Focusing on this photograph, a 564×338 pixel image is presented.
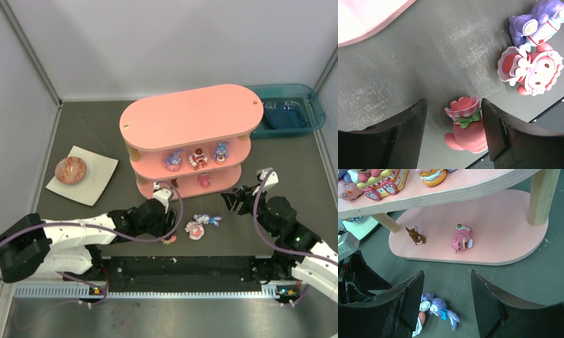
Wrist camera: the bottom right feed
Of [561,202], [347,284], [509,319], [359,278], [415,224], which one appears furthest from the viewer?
[415,224]

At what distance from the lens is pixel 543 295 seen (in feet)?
0.725

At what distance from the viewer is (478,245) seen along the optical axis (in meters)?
0.275

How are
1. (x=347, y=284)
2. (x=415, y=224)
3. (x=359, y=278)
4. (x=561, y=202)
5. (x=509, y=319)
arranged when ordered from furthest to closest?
(x=415, y=224) → (x=359, y=278) → (x=561, y=202) → (x=347, y=284) → (x=509, y=319)

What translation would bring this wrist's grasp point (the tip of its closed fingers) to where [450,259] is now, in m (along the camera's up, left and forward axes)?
(0.010, -0.003, 0.140)

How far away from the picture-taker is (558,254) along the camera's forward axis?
0.236 meters

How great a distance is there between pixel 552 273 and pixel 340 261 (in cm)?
36.9

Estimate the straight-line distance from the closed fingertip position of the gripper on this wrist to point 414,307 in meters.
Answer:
0.053

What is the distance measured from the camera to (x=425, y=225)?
36.2cm

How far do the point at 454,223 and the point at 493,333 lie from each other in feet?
0.905

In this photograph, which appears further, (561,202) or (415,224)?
(415,224)

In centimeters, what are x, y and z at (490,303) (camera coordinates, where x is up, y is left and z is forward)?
(-2.9, -2.3, 8.1)

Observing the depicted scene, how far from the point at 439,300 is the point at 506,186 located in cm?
21.6

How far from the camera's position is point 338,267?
0.237m

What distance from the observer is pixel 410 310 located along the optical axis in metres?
0.096

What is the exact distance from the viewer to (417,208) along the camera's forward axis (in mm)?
410

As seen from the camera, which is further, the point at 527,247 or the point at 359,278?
the point at 359,278

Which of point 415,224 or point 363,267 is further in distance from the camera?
point 415,224

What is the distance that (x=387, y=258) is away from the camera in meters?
0.414

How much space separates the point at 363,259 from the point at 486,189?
302 mm

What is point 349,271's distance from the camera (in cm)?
25.6

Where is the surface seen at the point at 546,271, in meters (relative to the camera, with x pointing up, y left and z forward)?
(-0.029, -0.162, 0.233)

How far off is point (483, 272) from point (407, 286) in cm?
20.5

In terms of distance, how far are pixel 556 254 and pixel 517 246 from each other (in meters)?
0.068

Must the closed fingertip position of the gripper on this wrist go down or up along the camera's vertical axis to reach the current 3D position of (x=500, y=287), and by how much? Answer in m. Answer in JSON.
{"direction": "down", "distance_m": 0.041}

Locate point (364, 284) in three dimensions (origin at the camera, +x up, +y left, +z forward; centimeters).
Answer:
(-7.0, 20.3, 32.0)

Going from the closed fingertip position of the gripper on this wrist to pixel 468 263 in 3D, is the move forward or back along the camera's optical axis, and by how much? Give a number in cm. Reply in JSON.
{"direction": "forward", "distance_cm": 13.2}
